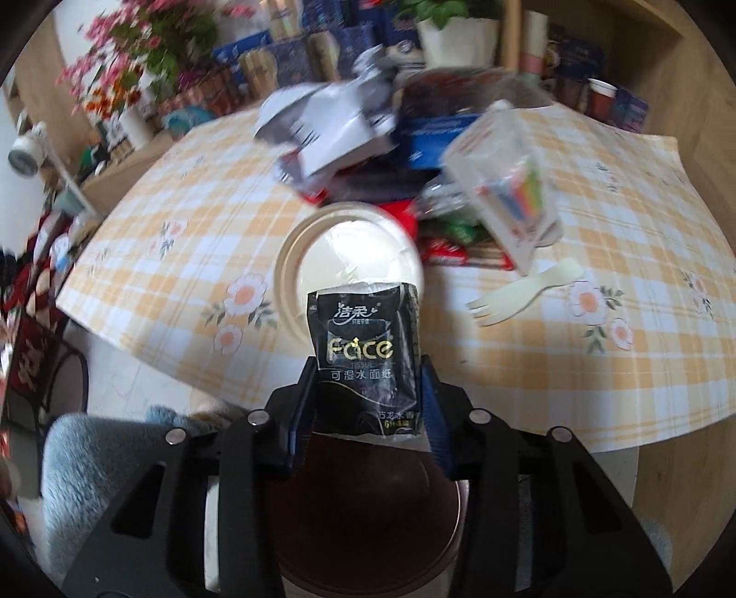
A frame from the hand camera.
[request] What depth does the camera see the spot at (575, 316) at (meters)?
[reply] 0.164 meters
[request] How far off is the spot at (164, 334) from the spot at (161, 373) (meters)?
[reply] 0.037 meters
[request] The spot at (164, 331) or the spot at (575, 125): which one is nearer the camera?
[reply] the spot at (164, 331)
